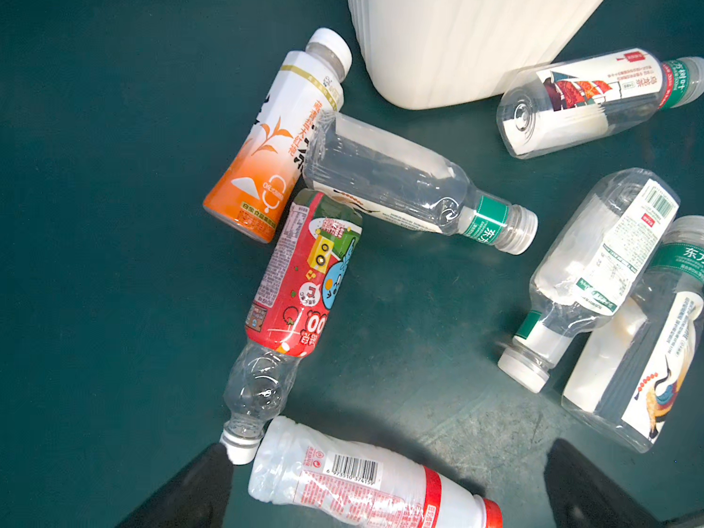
**Question:** Say whether the arm needs to shift left or right to align with the red bottle at (301, 276).
**Answer:** Left

**Question:** Say whether the arm needs to shift left or right to align with the orange bottle at (273, 149).
**Answer:** Left

**Question:** Homework: in the wrist camera image, how far above or below the gripper axis is the orange bottle at (273, 149)?
**Answer:** Up 5.3 cm

**Question:** How much more forward travel do the fingers need to be level with the orange bottle at (273, 149)?
**Answer:** Around 21.4 cm

**Question:** How far does the red bottle at (301, 276) lie from the point of view of this shot?
**Answer:** Around 24.5 cm

